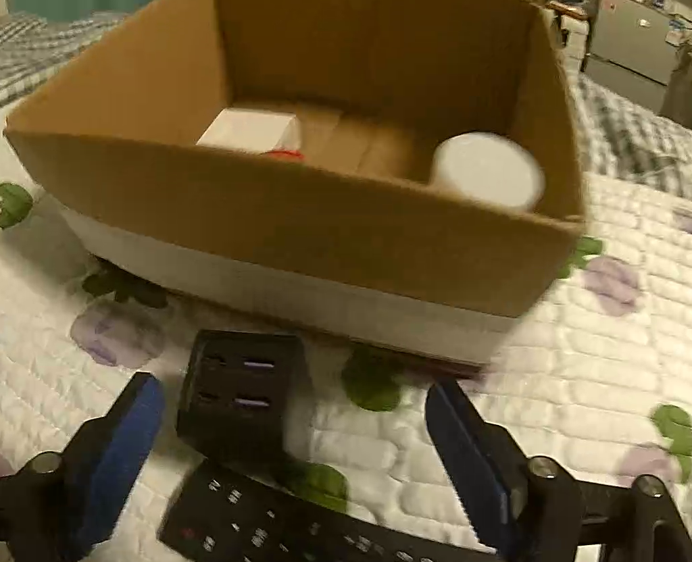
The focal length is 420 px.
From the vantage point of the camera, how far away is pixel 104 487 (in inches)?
2.63

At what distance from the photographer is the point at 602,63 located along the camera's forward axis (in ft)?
4.137

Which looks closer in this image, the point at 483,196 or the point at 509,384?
the point at 483,196

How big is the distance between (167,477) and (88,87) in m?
0.189

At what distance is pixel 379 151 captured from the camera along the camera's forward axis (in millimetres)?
255

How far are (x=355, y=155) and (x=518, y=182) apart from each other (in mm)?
156

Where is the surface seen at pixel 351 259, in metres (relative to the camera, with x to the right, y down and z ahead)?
(0.002, -0.006, 0.124)

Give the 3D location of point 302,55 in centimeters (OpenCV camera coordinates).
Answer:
(-2.7, -15.7, 25.9)

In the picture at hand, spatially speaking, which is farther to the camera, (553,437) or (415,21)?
(415,21)

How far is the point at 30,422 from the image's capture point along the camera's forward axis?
0.143 metres

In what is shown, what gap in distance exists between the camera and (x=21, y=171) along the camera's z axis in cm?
22.4

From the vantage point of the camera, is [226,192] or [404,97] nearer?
[226,192]

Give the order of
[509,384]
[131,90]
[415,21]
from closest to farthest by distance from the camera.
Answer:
[509,384] < [131,90] < [415,21]

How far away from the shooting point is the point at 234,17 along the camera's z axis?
0.789 feet

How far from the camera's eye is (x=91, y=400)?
6.27 inches

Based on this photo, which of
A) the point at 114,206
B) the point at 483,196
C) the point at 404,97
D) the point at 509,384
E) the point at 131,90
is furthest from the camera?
the point at 404,97

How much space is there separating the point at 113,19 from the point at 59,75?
54.3 cm

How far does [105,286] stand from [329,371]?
0.128m

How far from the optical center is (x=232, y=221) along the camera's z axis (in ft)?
0.410

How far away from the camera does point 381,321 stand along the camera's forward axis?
0.493ft

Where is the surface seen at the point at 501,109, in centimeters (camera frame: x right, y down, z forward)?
(10.6, -11.2, 24.7)

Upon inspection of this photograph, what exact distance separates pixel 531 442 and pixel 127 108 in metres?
0.261

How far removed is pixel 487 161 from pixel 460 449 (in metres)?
0.080
